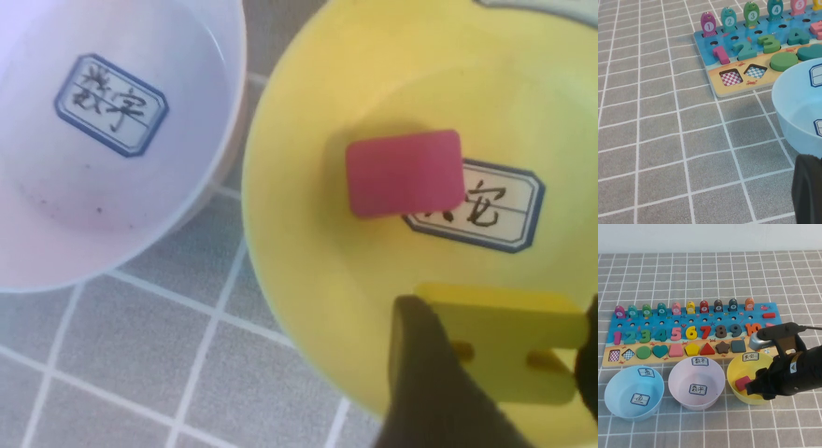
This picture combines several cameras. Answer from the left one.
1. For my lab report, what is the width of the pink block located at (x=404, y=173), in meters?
0.023m
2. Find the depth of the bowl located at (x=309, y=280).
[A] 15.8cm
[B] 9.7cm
A
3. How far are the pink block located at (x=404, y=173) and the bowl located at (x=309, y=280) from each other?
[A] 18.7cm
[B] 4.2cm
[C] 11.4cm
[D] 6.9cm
B
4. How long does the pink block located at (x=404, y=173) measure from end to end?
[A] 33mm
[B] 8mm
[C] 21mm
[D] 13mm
A
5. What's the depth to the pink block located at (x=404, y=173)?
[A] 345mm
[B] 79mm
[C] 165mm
C
